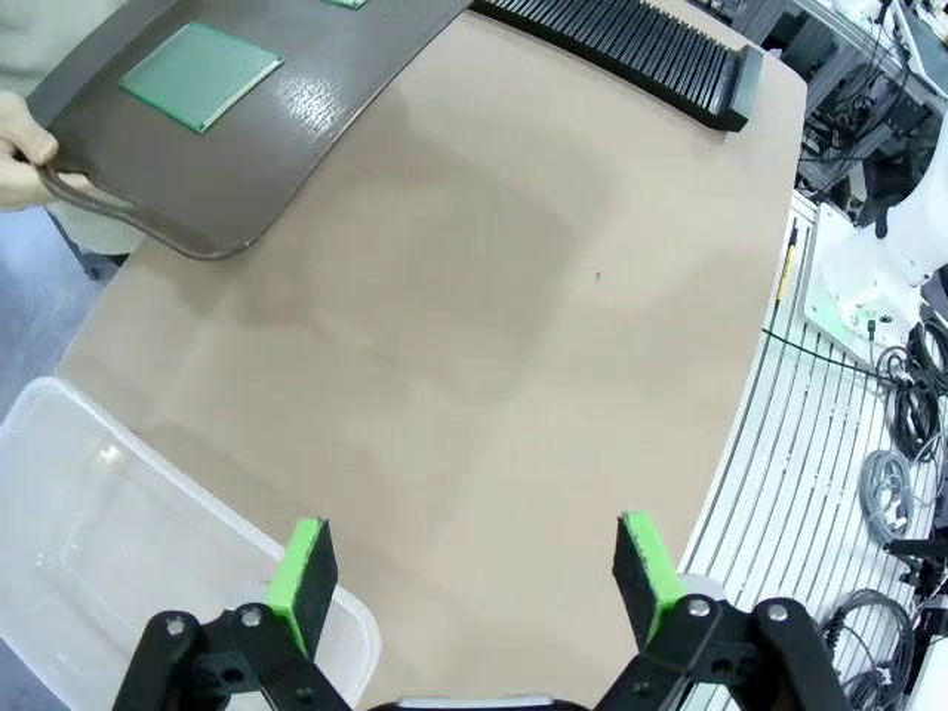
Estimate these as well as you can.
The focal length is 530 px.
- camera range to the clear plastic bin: 36.9 centimetres.
